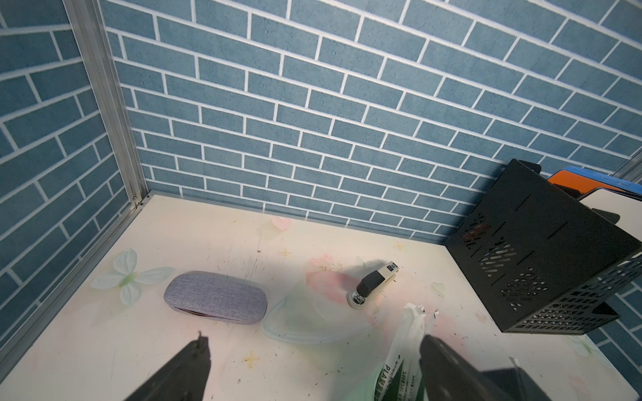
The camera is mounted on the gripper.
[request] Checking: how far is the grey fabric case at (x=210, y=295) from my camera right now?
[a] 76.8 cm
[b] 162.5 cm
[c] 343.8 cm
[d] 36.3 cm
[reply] [d]
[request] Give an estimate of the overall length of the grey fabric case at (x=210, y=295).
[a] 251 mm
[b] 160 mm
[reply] [b]
